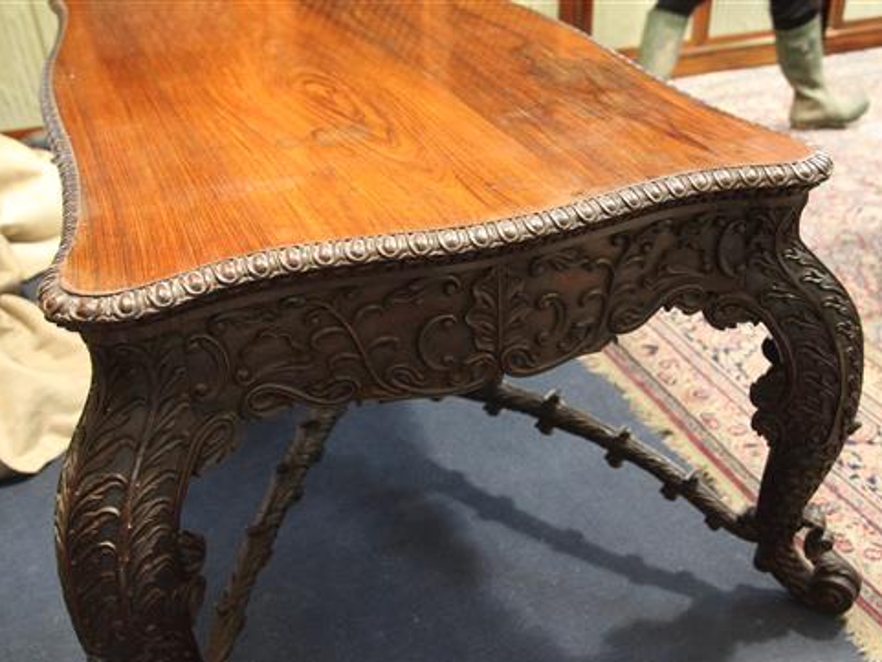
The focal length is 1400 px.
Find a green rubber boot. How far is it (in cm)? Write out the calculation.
Position in the image: (813, 81)
Opposite edges: (791, 30), (835, 127)
Size in pixels = sqrt((835 - 791)**2 + (127 - 30)**2) = 107 px
Real size ~ 30.7 cm
Distance = focal length * real size / size in pixels = 1400 * 30.7 / 107 = 401.7 cm
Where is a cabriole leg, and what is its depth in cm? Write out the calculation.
Position in the image: (804, 420)
Opposite edges: (804, 248), (807, 604)
Size in pixels = sqrt((807 - 804)**2 + (604 - 248)**2) = 356 px
Real size ~ 53.9 cm
Distance = focal length * real size / size in pixels = 1400 * 53.9 / 356 = 212.0 cm
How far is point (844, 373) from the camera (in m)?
2.093
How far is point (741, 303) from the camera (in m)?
2.043
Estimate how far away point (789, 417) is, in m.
2.143
